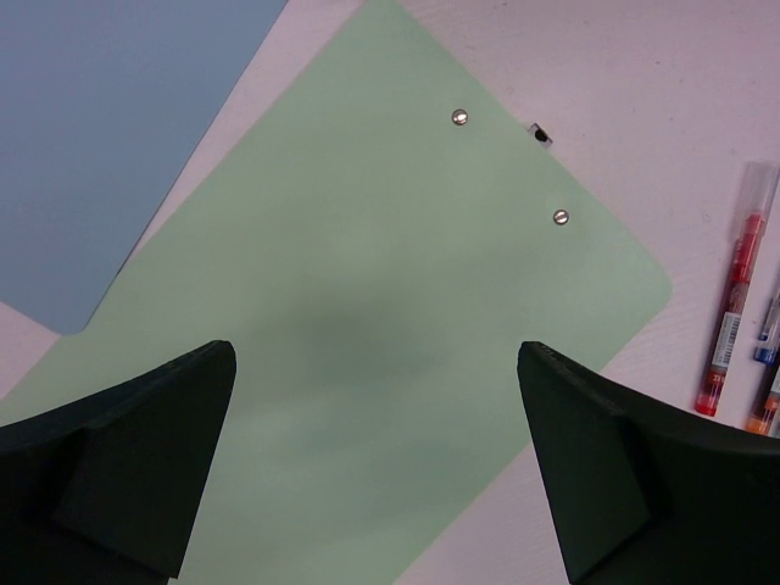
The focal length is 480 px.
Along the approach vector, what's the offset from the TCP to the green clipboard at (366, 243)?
97 mm.
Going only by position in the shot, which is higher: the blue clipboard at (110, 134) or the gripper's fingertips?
The blue clipboard at (110, 134).
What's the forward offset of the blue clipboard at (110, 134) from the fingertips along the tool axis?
131 mm.
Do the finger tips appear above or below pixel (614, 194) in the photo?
Below.
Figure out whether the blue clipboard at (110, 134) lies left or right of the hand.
Left.
